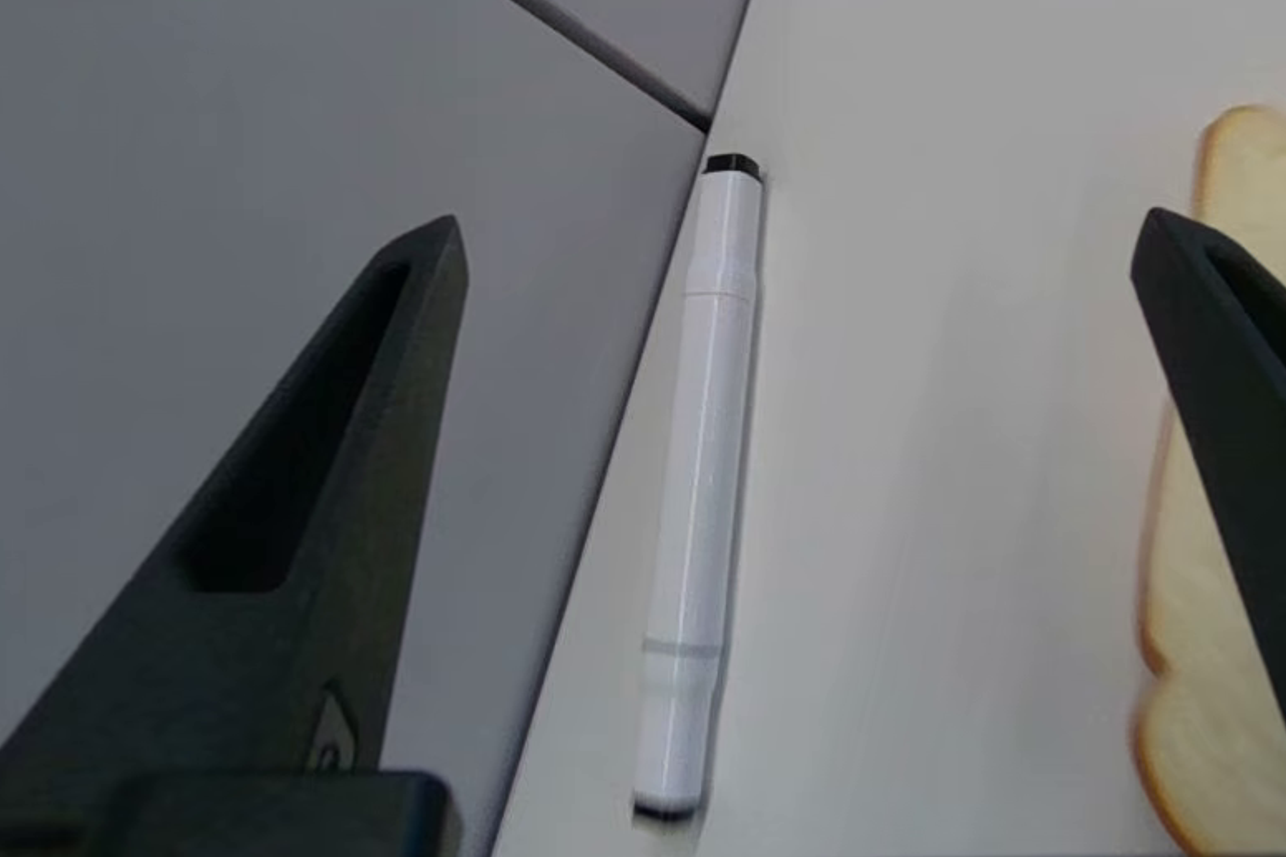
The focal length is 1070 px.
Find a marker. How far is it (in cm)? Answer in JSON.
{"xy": [688, 604], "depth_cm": 25.5}
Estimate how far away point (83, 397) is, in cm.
18.4
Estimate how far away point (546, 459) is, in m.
0.27
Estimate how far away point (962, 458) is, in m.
0.23
